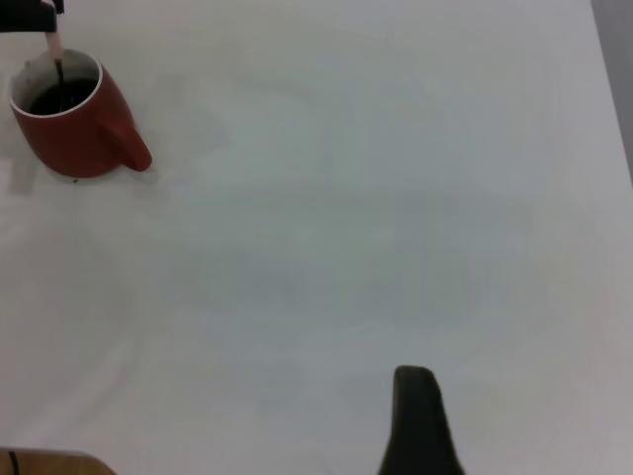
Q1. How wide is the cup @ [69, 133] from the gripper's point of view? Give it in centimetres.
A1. Roughly 9.5 centimetres.

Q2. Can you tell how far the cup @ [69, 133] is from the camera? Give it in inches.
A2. 20.7 inches, roughly.

